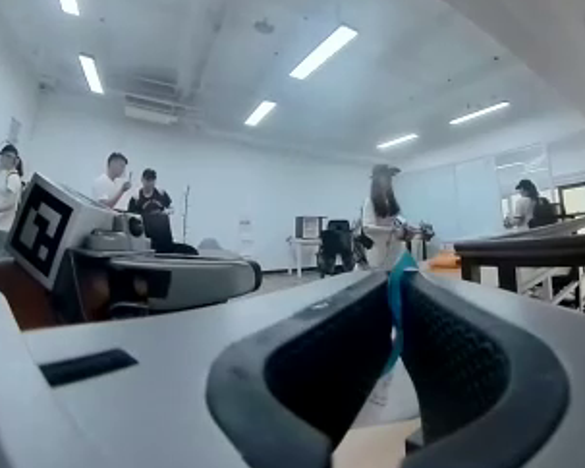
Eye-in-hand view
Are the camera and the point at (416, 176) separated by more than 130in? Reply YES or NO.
YES

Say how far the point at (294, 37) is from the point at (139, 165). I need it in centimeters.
approximately 392cm

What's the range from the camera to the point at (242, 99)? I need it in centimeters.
approximately 563cm

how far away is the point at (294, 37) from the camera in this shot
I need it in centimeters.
approximately 358cm

